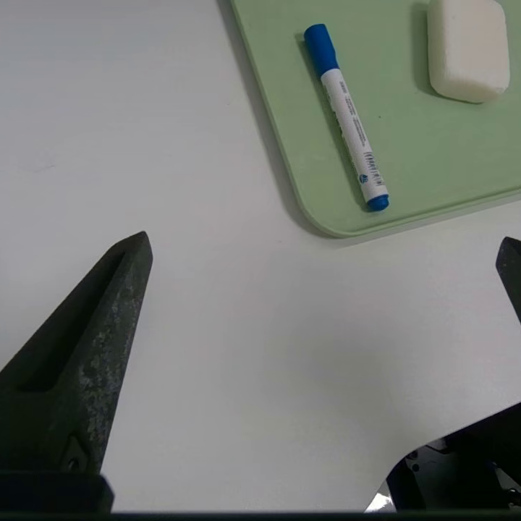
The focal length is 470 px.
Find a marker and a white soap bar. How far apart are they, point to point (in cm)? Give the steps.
Marker: at (318, 38), depth ≈ 33.7 cm
White soap bar: at (469, 45), depth ≈ 35.6 cm
Difference in the image plane ≈ 11.8 cm
Depth difference = 35.6 − 33.7 = 1.9 cm
Distance = √(difference in the image plane² + depth difference²) = √(11.8² + 1.9²) = 12.0 cm
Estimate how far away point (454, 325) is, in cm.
32.7
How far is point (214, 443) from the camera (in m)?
0.270
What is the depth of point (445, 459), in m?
0.312
